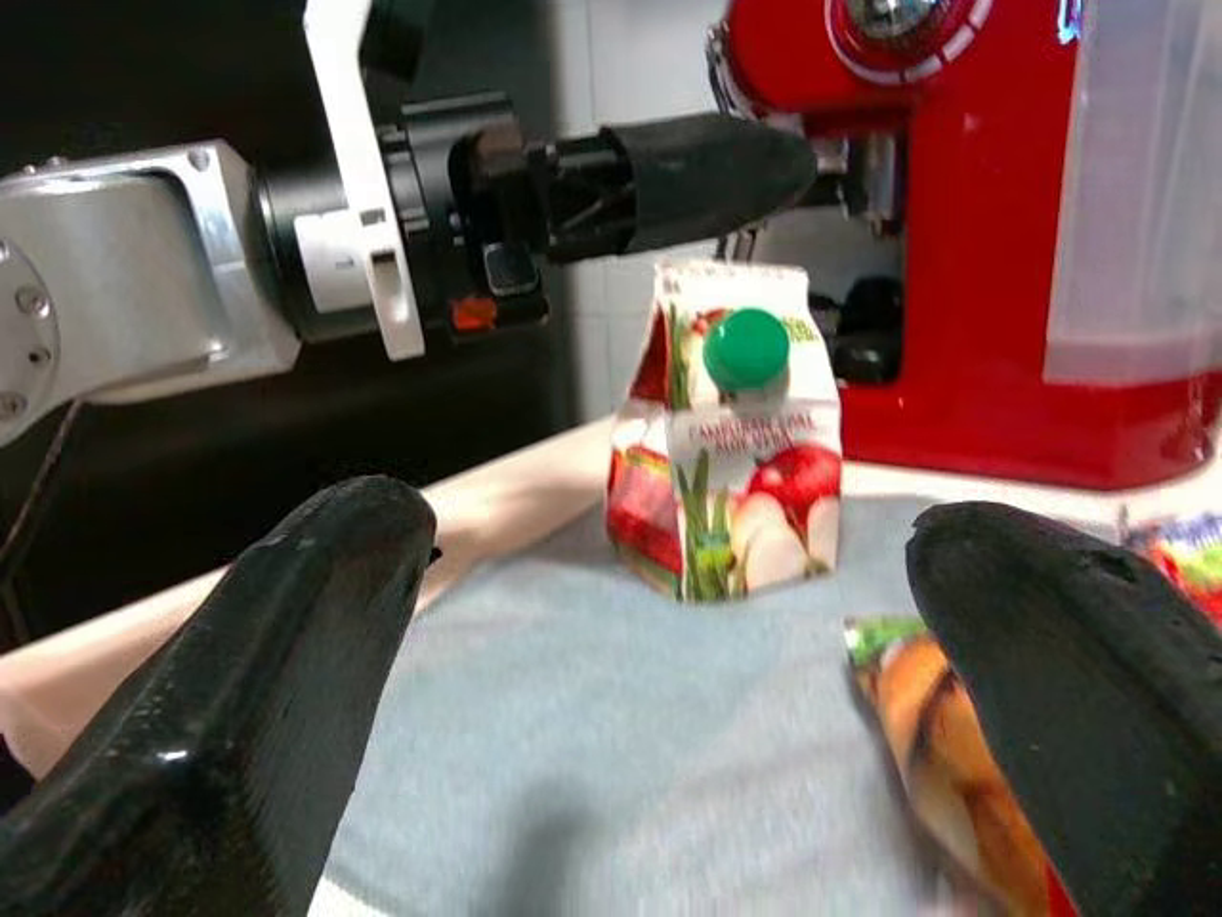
For my lab report, what is the width of the green cap?
3 cm
Work out how far the cloth is from the camera's viewpoint.
(A) 20 cm
(B) 43 cm
(C) 29 cm
A
